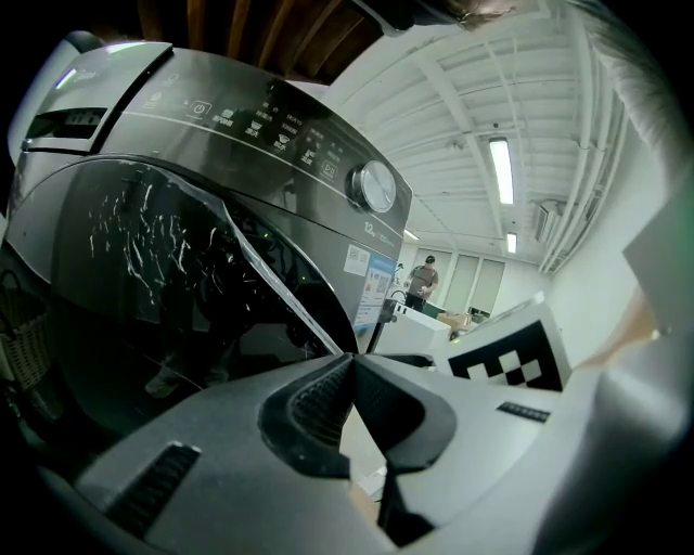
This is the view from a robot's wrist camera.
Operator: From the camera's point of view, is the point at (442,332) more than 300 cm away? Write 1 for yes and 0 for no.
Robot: 0
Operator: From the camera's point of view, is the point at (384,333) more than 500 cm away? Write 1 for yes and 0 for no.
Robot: 0
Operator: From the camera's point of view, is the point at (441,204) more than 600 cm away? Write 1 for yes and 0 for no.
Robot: 0
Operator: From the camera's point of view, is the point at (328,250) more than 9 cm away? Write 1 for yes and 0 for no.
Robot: 1
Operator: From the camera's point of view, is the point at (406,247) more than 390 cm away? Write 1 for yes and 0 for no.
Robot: 1
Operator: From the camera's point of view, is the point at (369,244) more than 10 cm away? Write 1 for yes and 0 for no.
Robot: 1
